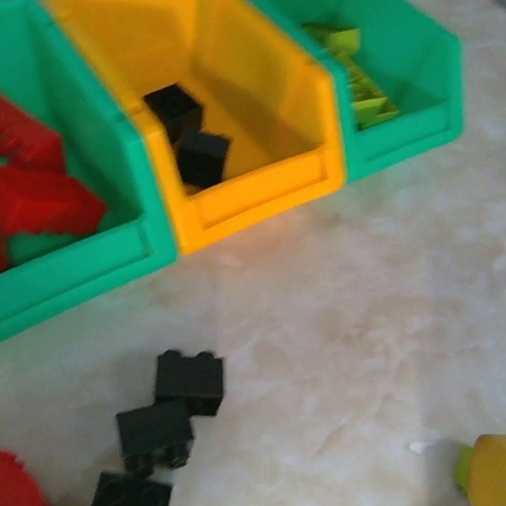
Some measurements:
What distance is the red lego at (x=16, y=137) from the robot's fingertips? Estimated at 10.1 in.
